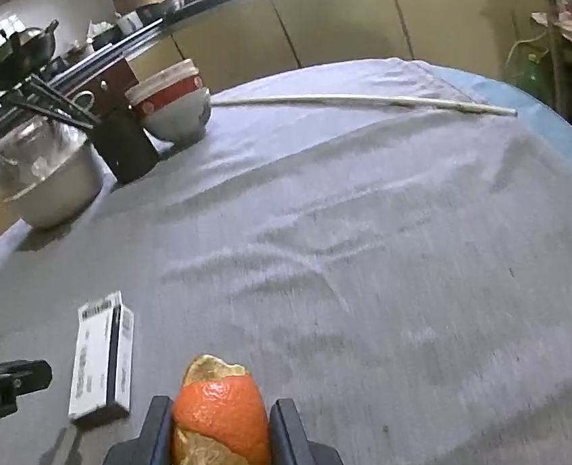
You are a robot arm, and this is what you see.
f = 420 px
need distance the carton located at x=103, y=357 to the spot at x=396, y=39
1472 mm.
please estimate depth for the carton located at x=103, y=357
280 mm.
what depth is the spot at x=30, y=234 at
594 mm.
From the camera, how far is the spot at x=354, y=138?
440 mm.
I want to know how far the spot at x=388, y=335 is from the camera.
235 mm.
What distance separates the spot at x=396, y=39 from the camera?
1378 mm.
Compared with the spot at x=133, y=90, is the spot at x=557, y=380 closer to the camera? Yes or no?
Yes.
I want to know how far the spot at x=404, y=430 is from the camera.
185 mm.
